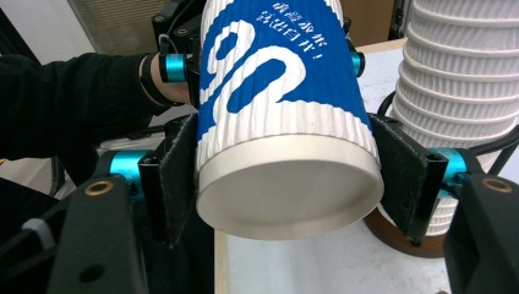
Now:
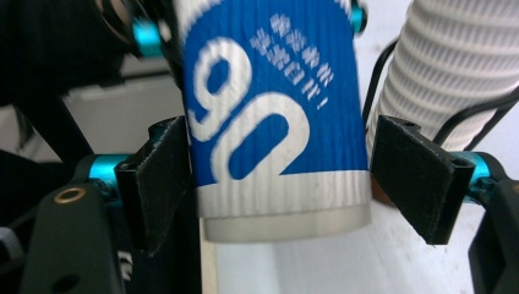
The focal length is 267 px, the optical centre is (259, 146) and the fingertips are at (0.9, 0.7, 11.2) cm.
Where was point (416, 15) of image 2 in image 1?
[406, 71]
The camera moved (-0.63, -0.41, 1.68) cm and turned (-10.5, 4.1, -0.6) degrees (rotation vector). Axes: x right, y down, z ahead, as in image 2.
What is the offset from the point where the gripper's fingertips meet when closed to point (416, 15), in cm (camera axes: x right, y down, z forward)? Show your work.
Match in image 1: (406, 71)
Lens distortion: small
Corrected for the turn = (406, 71) rotated by (10.5, -4.1, 0.6) degrees = (392, 20)
Parallax in x = 392 − 416 = -24 px
Pixels from centre = 392 − 259 = 133 px
Depth = (focal length × move right − pixels from centre × move ahead) / parallax = (267 × (-0.63) − 133 × 1.68) / (-24) = (-168.21 − 223.44) / (-24) = -391.65 / (-24) = 16.3 cm
Right of the camera ≈ 9.7 cm
Down from the camera ≈ -8.1 cm
From the fingertips = (right, down, depth) − fingertips = (9.7, -8.1, 16.3) − (0.9, 0.7, 11.2) = (8.8, -8.8, 5.1) cm
Would the fingertips close on that exact spot? no
